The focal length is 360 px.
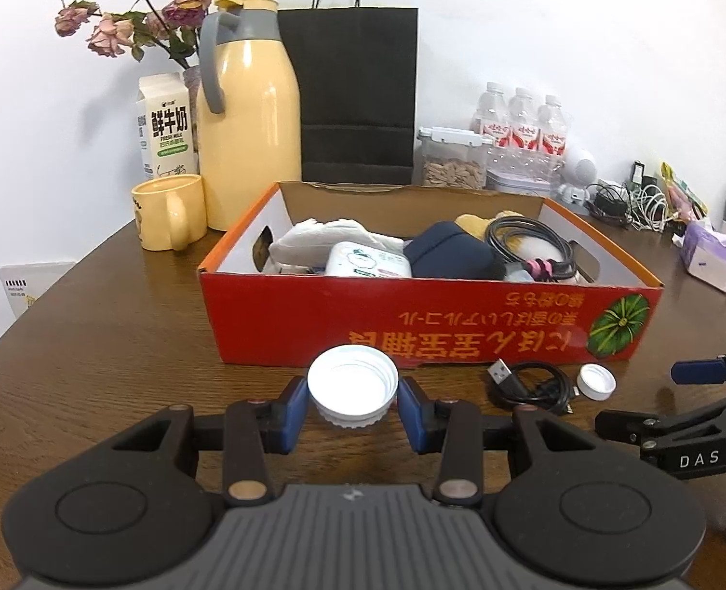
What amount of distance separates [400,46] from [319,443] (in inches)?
20.82

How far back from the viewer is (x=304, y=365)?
0.752 ft

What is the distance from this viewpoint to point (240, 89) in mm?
354

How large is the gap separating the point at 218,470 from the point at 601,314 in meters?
0.257

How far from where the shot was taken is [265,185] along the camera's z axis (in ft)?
1.389

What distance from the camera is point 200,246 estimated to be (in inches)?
16.02

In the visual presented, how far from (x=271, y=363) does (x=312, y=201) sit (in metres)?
0.229

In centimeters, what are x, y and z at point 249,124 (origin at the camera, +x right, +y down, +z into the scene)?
(-13.3, -20.3, 37.9)

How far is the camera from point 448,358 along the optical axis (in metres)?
0.227

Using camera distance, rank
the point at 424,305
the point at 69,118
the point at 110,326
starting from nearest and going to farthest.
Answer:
the point at 424,305 < the point at 110,326 < the point at 69,118

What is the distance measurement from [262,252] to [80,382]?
0.189 meters

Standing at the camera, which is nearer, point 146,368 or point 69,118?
point 146,368

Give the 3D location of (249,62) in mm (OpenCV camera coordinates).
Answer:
(-132, -276, 348)

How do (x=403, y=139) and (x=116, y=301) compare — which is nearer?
(x=116, y=301)

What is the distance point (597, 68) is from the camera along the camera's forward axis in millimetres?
530

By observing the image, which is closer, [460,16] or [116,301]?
[116,301]

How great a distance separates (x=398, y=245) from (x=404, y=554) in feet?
0.817

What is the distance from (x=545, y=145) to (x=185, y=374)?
2.241 feet

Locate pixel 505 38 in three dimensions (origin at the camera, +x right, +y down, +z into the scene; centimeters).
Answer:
(27.6, -49.0, 52.0)

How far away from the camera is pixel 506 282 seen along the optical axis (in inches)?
7.70

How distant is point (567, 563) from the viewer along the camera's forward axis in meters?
0.036

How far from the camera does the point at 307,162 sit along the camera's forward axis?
0.542m

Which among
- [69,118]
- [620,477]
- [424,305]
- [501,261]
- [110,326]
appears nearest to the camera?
[620,477]
